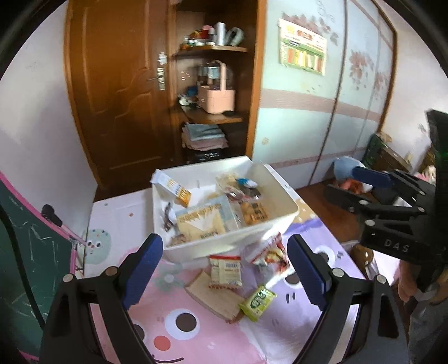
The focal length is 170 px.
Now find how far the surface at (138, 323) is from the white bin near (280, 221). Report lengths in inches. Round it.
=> approximately 15 in
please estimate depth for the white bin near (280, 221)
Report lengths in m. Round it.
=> approximately 0.35 m
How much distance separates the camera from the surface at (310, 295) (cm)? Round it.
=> approximately 7 cm
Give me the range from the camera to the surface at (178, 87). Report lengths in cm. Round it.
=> approximately 116 cm
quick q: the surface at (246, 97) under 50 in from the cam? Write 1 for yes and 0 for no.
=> 1
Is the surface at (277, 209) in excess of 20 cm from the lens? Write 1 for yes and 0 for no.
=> 1
